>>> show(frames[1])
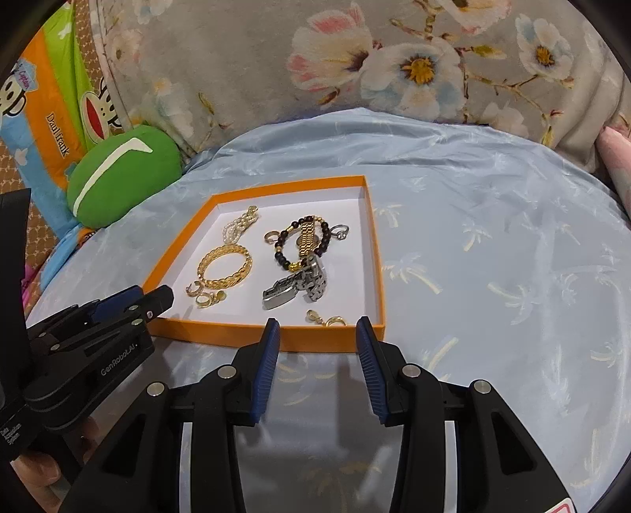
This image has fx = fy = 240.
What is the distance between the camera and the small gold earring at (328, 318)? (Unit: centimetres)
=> 17.1 centimeters
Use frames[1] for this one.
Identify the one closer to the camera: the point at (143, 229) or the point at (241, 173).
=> the point at (143, 229)
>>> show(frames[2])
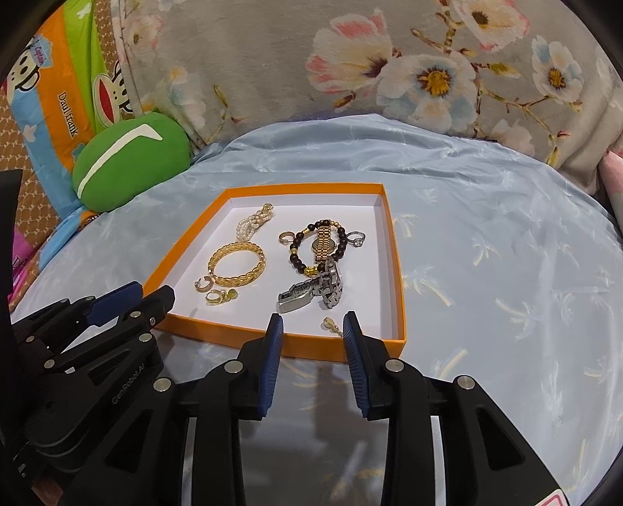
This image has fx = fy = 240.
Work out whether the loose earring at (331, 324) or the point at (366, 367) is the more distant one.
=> the loose earring at (331, 324)
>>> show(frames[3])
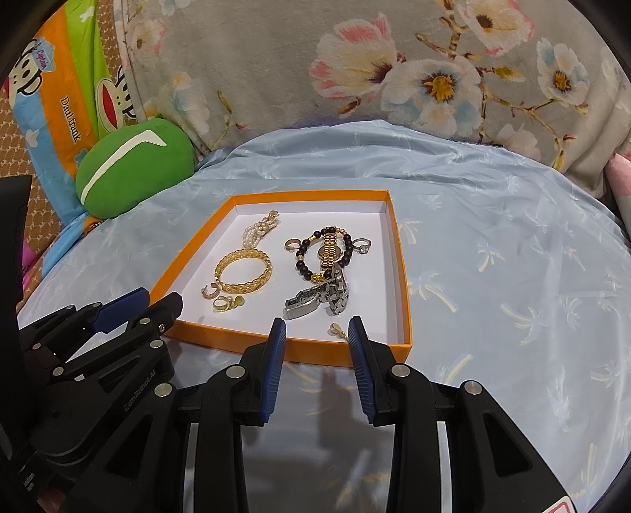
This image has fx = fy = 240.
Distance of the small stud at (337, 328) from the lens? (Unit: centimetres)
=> 17.2 centimeters
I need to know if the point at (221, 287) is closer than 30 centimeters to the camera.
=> yes
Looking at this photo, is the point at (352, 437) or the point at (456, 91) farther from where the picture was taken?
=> the point at (456, 91)
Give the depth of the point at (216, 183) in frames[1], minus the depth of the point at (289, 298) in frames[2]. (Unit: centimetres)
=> 24.4 centimeters
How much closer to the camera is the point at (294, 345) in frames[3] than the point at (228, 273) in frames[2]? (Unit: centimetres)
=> 8.1 centimeters
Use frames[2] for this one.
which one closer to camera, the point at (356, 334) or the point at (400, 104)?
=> the point at (356, 334)
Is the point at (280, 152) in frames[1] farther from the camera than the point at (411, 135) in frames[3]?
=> yes
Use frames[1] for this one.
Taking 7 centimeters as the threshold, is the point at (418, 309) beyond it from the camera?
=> yes
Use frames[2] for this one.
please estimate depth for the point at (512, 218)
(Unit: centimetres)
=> 23.5 centimeters
